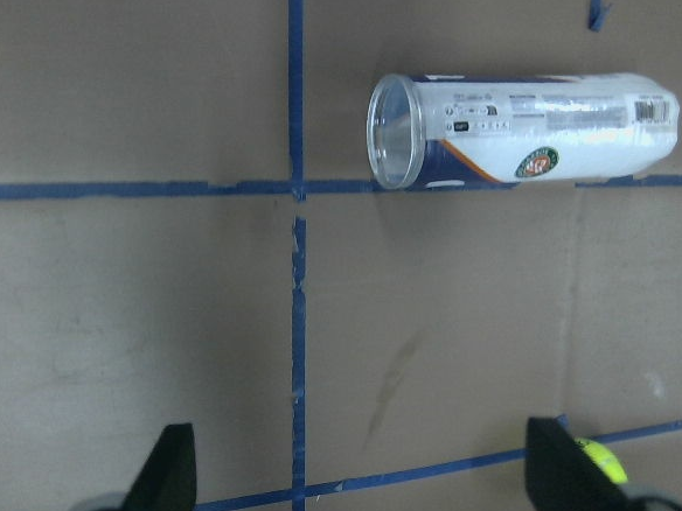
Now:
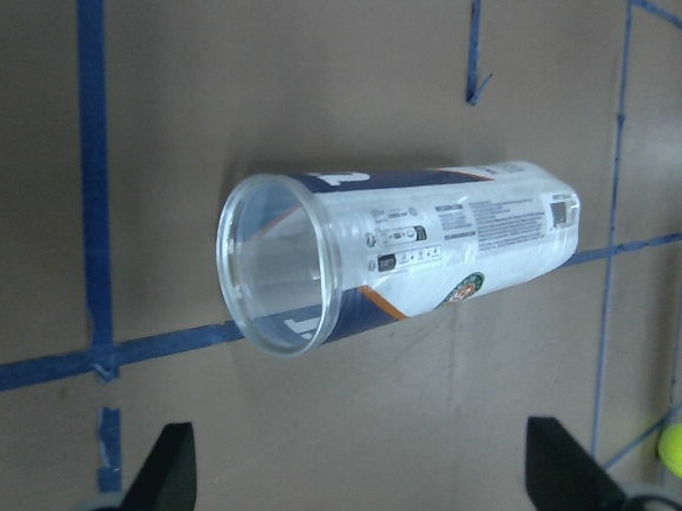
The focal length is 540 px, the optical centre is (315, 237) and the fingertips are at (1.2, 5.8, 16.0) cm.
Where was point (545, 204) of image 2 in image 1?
[629, 102]
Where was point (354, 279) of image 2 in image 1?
[434, 134]
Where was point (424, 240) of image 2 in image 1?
[494, 116]
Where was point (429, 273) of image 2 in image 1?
[500, 139]
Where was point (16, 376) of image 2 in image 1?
[252, 188]
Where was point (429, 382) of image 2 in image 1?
[543, 258]
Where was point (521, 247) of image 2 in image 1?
[596, 133]
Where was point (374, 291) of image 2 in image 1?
[451, 144]
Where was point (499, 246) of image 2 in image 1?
[569, 128]
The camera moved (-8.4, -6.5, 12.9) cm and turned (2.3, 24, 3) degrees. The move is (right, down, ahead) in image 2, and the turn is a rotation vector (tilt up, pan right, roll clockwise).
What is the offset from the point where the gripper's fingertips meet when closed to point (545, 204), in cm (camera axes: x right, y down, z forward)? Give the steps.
Match in image 1: (629, 102)
Lens distortion: small
With the camera's turn undone = (629, 102) rotated by (-2.3, -24, -3) degrees = (366, 132)
Shift in x = 366 - 545 = -179 px
Pixels from centre = 366 - 315 = 51 px
Depth = (focal length * move right - pixels from centre * move ahead) / shift = (540 * (-8.4) - 51 * 12.9) / (-179) = (-4536 - 657.9) / (-179) = -5193.9 / (-179) = 29.0 cm
Right of the camera = (x - centre x) * depth / focal length = (545 - 315) * 29.0 / 540 = 12.4 cm
Down from the camera = (y - centre y) * depth / focal length = (204 - 237) * 29.0 / 540 = -1.8 cm
Offset = (right, down, depth) - fingertips = (12.4, -1.8, 29.0) - (1.2, 5.8, 16.0) = (11.2, -7.6, 13.0) cm
Between the fingers? no
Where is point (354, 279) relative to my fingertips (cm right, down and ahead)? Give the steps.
Match in image 1: (434, 134)
Lens distortion: small
With the camera's turn undone = (434, 134) rotated by (-2.3, -24, -3) degrees = (199, 157)
Shift in x = 199 - 354 = -155 px
Pixels from centre = 199 - 315 = -116 px
Depth = (focal length * move right - pixels from centre * move ahead) / shift = (540 * (-8.4) - (-116) * 12.9) / (-155) = (-4536 - (-1496.4)) / (-155) = -3039.6 / (-155) = 19.6 cm
Right of the camera = (x - centre x) * depth / focal length = (354 - 315) * 19.6 / 540 = 1.4 cm
Down from the camera = (y - centre y) * depth / focal length = (279 - 237) * 19.6 / 540 = 1.5 cm
Offset = (right, down, depth) - fingertips = (1.4, 1.5, 19.6) - (1.2, 5.8, 16.0) = (0.2, -4.3, 3.6) cm
Between the fingers? no
